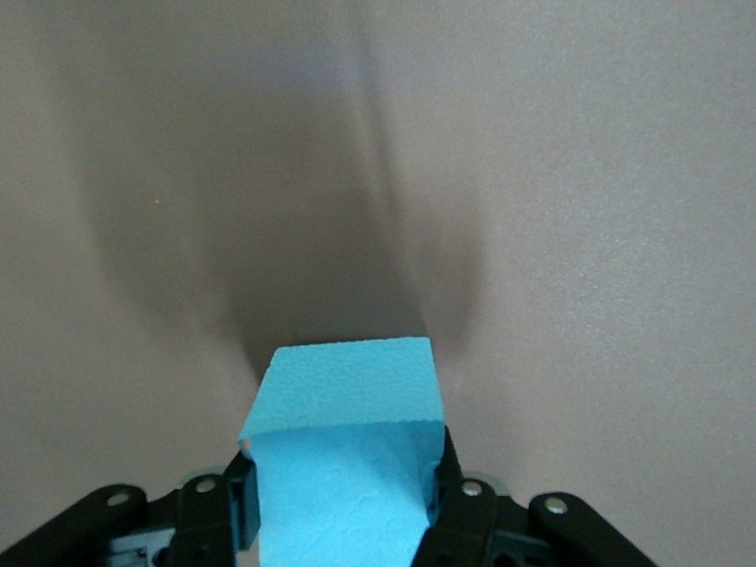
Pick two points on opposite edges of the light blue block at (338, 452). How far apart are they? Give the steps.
Actual size ~ 5.2 cm
Opposite edges: (251, 452), (442, 452)
Apparent size = 442 - 251 = 191 px
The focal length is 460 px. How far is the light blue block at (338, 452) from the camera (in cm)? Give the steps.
Distance from the camera = focal length * actual size / apparent size = 460 * 5.2 / 191 = 12.5 cm
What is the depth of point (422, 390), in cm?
13.7
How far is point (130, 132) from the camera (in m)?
0.164
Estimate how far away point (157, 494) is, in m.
0.224
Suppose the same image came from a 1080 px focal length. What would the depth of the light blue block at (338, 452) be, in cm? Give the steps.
Distance from the camera = focal length * actual size / apparent size = 1080 * 5.2 / 191 = 29.4 cm
